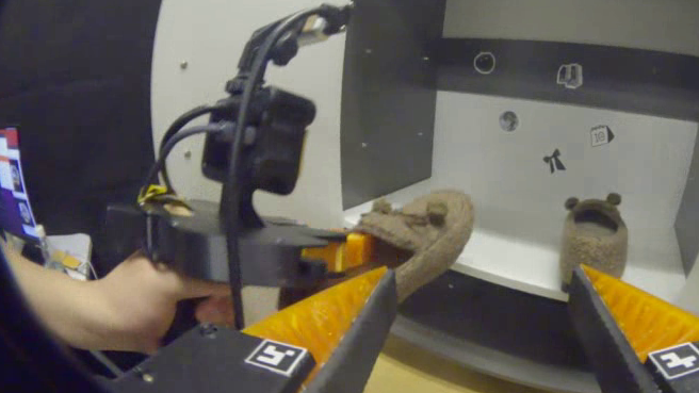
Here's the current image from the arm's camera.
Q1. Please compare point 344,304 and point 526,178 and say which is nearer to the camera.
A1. Point 344,304

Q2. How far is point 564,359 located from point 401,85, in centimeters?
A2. 57.6 cm

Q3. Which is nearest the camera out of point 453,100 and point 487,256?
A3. Point 487,256

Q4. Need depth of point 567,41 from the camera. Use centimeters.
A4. 42.1 cm

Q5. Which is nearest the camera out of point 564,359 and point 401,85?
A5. Point 564,359

